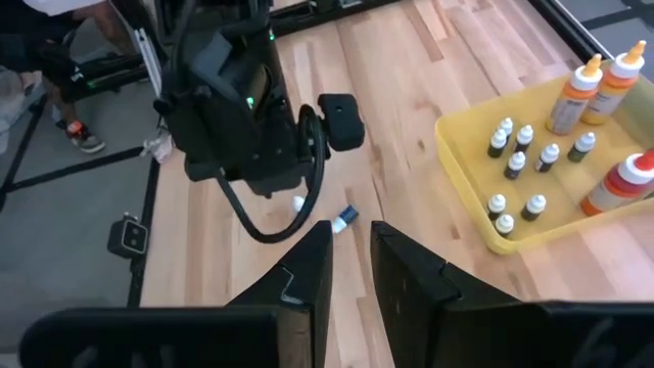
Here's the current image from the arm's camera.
Roughly how long would you say the bottle at 579,90 is? Answer: 111 mm.
Could a parallel gripper set to 20 mm close around the bottle at 579,90? Answer: Nope.
Between the white cap at 505,220 and the yellow tray, what's closest to the camera? Answer: The white cap.
What is the direct line distance between the yellow tray at 464,128 and the white cap at 505,220? Answer: 142 mm.
